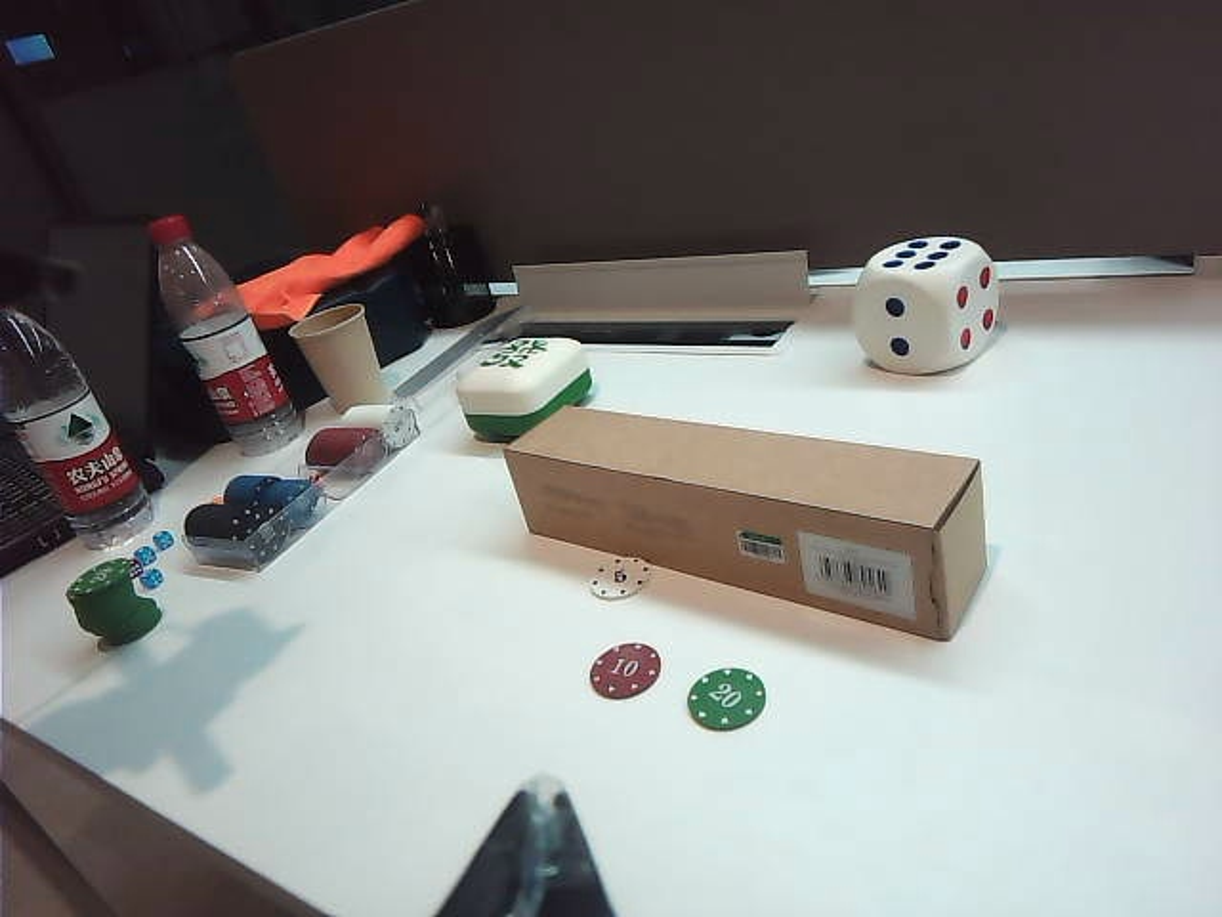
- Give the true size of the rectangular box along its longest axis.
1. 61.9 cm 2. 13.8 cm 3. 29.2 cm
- 3
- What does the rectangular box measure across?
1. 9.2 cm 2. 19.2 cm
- 1
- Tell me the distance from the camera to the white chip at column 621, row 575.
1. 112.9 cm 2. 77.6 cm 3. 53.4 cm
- 3
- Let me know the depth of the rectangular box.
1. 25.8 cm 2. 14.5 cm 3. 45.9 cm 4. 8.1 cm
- 3
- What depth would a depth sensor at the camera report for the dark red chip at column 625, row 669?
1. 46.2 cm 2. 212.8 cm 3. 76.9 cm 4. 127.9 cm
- 1
